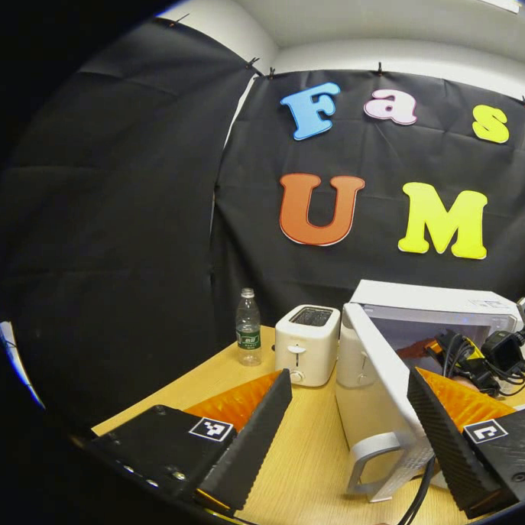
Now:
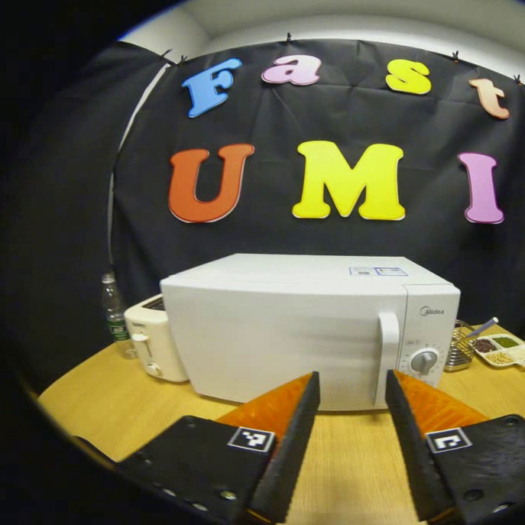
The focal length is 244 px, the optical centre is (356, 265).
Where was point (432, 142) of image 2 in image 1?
[510, 190]
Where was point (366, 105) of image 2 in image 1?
[457, 152]
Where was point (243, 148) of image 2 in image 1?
[354, 181]
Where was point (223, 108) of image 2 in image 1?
[328, 135]
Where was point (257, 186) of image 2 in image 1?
[365, 217]
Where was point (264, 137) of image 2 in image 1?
[371, 173]
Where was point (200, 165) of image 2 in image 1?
[312, 191]
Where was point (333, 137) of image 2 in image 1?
[432, 181]
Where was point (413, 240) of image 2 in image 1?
[491, 276]
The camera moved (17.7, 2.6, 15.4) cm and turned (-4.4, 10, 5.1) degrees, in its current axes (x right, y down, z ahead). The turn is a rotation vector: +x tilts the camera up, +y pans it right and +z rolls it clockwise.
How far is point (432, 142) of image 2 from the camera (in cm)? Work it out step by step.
Same point in image 1: (510, 190)
Lens distortion: too large to triangulate
Depth by eye: about 70.9 cm
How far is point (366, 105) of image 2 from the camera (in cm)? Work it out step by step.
Same point in image 1: (457, 152)
Lens distortion: too large to triangulate
Depth by eye: about 66.3 cm
